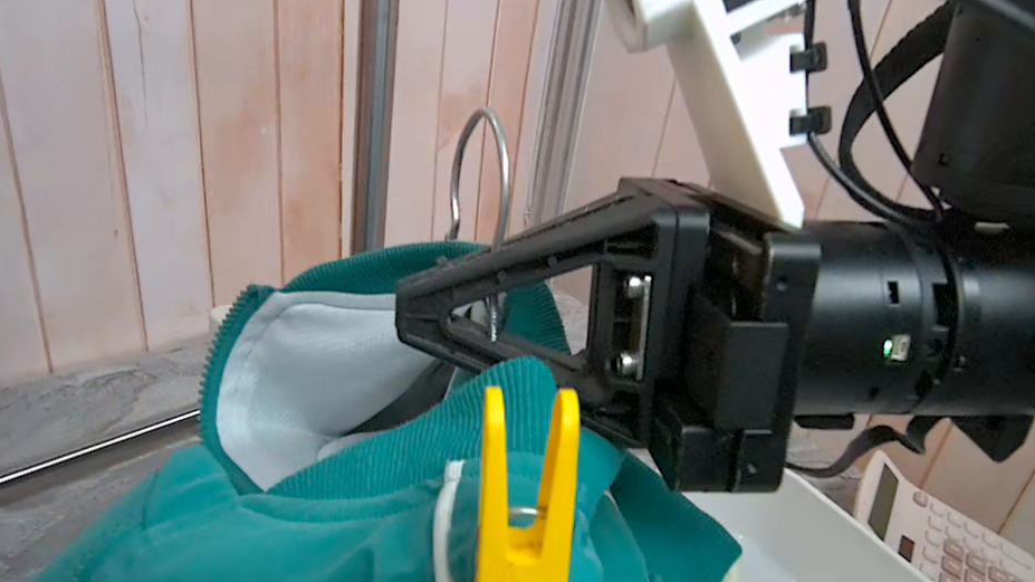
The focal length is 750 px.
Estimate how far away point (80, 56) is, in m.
0.556
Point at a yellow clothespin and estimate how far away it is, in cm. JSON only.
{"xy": [525, 561], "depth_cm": 14.1}
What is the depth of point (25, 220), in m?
0.566
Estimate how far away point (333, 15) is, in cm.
68.3
